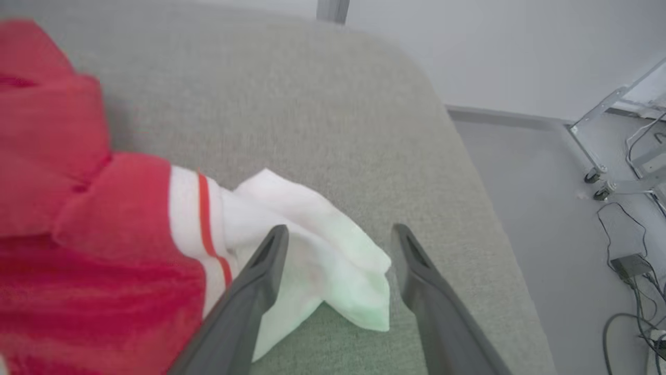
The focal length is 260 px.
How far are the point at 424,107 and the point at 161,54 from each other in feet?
0.82

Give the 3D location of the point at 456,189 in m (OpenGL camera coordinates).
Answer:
(0.109, -0.004, -0.223)

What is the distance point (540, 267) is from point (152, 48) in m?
0.94

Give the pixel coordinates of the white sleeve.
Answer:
(312,218)

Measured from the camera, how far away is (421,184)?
0.21m

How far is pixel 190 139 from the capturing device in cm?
17.8

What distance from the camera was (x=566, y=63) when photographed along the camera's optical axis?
2.308 feet

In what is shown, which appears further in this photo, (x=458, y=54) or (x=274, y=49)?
(x=458, y=54)

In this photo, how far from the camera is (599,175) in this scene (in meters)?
0.89

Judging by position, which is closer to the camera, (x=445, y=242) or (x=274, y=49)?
(x=445, y=242)

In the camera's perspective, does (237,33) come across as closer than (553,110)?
Yes

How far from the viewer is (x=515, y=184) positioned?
836 mm

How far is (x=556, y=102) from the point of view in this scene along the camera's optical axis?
84.6 cm

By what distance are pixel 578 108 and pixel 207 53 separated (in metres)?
1.22

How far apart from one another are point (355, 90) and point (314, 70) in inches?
1.79

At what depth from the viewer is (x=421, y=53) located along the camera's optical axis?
60.6 cm

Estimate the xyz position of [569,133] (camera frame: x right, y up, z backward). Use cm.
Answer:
(99.5, 21.5, -103.2)

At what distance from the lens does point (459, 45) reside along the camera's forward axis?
1.978 feet
